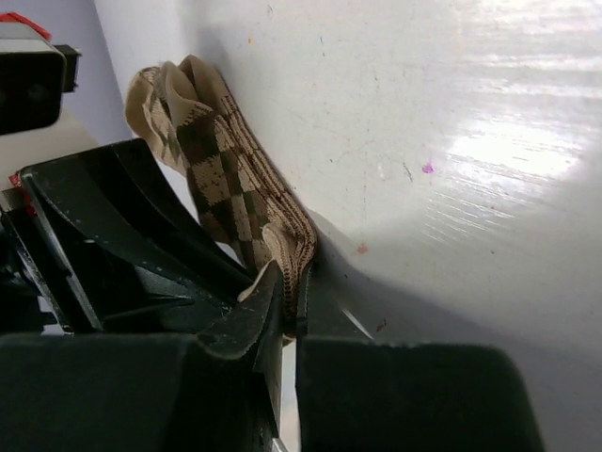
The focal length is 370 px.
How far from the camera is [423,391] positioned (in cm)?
3.1

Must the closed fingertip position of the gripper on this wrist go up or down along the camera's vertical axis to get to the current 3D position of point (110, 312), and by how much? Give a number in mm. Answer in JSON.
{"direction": "down", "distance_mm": 23}

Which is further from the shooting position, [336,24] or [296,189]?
[296,189]

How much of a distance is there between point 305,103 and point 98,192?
0.105 meters

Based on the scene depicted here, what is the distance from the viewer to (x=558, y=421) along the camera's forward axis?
0.249 feet

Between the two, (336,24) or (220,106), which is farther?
(220,106)

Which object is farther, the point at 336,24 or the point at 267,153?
the point at 267,153

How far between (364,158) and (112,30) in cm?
49.6

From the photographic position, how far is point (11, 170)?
6.49 inches

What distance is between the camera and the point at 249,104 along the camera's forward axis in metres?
0.162

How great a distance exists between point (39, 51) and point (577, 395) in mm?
221

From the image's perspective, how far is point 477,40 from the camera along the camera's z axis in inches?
2.62

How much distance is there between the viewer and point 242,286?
0.556ft

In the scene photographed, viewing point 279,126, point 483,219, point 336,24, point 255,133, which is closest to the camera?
point 483,219

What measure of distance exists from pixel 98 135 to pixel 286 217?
0.611 metres

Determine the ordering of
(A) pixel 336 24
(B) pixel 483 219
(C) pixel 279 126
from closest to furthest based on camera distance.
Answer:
(B) pixel 483 219 → (A) pixel 336 24 → (C) pixel 279 126

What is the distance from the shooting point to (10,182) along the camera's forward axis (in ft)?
0.529

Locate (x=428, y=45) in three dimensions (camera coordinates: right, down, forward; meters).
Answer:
(0.025, -0.037, 0.076)

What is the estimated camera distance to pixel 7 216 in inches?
6.37

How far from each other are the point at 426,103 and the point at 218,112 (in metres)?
0.119

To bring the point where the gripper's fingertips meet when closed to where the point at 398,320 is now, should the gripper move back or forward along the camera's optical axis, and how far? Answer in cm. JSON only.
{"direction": "back", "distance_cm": 3.4}

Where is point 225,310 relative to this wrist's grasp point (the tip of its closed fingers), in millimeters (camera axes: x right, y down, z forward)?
(-31, 20, 14)

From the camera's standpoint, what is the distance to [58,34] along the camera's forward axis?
55.5cm

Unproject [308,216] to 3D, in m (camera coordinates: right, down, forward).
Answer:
(0.000, -0.003, 0.145)

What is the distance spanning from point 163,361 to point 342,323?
57 millimetres

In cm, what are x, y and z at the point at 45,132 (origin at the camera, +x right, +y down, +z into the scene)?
(-13.5, -4.7, 18.8)

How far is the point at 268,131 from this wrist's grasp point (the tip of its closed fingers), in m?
0.058
